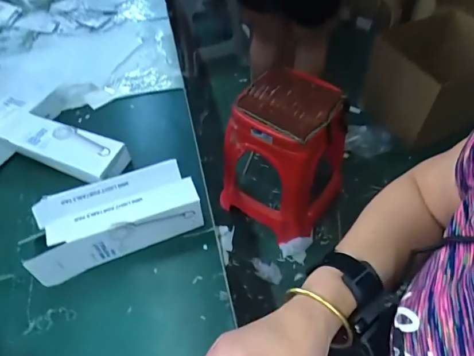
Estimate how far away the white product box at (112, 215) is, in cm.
46.1
